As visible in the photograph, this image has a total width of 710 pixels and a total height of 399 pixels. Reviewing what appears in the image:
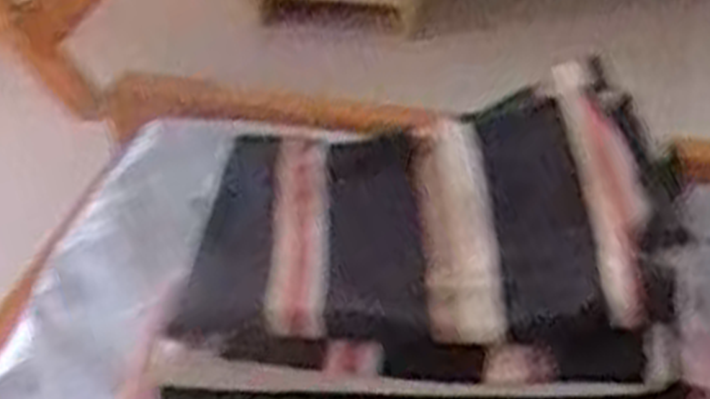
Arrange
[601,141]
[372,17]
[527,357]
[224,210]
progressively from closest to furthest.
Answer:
[527,357], [601,141], [224,210], [372,17]

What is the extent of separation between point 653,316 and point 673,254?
5.5cm

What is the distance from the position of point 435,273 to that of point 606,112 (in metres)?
0.142

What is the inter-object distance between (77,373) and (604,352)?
0.350m

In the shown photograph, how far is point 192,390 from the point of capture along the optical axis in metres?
0.680

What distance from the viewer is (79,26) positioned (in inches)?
84.87

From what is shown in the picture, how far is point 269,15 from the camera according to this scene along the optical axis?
207.0cm

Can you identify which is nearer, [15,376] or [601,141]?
[601,141]

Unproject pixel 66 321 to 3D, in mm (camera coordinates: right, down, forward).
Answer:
(-197, 83, 889)

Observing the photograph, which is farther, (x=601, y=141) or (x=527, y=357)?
(x=601, y=141)

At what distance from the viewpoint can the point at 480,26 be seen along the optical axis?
2.280 meters

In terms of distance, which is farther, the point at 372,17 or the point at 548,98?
the point at 372,17

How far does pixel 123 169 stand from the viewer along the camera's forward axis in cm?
102.3

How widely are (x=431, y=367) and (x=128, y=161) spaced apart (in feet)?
1.422

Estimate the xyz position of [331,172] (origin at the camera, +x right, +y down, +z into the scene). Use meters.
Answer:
(-0.014, -0.016, 0.785)

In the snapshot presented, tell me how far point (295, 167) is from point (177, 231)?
0.509 feet

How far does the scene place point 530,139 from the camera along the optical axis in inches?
29.07

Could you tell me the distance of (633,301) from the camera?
0.648 m

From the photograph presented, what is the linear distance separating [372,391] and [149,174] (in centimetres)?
36.9

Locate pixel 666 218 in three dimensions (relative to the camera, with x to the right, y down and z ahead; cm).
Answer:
(16.6, 1.0, 69.7)

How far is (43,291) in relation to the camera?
2.914ft

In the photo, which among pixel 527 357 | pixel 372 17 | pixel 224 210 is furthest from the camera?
pixel 372 17

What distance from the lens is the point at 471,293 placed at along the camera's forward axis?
2.202 ft
